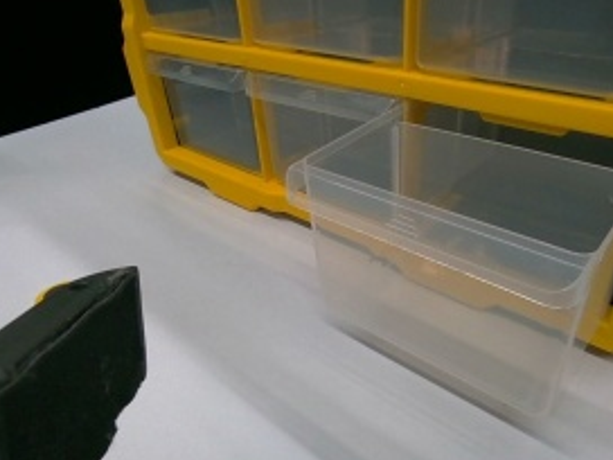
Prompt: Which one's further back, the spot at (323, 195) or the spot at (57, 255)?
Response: The spot at (57, 255) is the farther one.

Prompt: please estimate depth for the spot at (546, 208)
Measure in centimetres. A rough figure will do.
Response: Close to 21 centimeters.

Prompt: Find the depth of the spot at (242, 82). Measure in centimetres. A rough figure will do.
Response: Approximately 33 centimeters.

